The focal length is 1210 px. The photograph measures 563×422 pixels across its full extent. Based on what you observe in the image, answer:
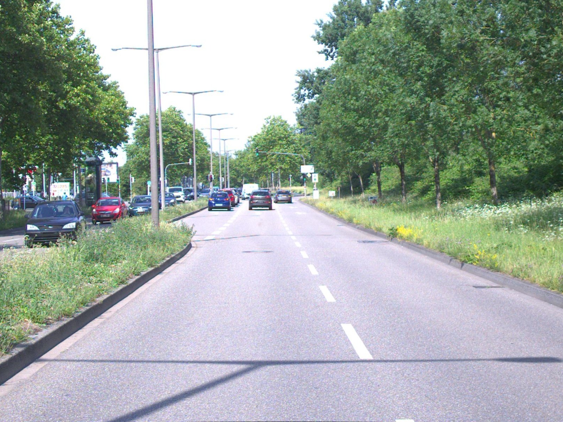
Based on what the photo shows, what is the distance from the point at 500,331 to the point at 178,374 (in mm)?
4761

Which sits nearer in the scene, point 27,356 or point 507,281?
point 27,356

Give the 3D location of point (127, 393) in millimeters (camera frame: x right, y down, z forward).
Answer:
(-1178, 1394, 9250)

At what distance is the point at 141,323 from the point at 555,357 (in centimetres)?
523

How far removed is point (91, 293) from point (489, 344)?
4846mm

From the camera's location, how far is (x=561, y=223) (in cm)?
3173

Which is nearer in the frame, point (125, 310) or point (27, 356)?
point (27, 356)

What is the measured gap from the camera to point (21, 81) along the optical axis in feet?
178

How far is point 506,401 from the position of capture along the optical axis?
9024 millimetres

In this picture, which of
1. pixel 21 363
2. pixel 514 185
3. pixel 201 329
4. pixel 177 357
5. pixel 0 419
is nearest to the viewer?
pixel 0 419

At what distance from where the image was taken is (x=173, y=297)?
18.1m

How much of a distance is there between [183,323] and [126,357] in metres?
3.25

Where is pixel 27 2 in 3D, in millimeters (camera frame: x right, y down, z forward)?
(-10908, -8891, 51644)

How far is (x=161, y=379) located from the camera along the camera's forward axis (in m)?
10.0

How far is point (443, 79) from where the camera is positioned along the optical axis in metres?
42.6

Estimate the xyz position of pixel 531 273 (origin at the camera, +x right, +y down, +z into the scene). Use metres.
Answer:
(4.11, 1.03, 19.87)

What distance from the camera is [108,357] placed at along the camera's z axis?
37.2 ft

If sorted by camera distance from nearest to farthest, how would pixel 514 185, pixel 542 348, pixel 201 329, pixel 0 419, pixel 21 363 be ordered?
pixel 0 419
pixel 21 363
pixel 542 348
pixel 201 329
pixel 514 185

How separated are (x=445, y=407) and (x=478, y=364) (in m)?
2.26

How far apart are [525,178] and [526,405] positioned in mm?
44375

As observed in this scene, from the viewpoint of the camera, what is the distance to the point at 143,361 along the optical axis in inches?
437

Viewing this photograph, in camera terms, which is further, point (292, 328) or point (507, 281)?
point (507, 281)

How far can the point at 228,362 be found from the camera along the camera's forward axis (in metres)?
11.2
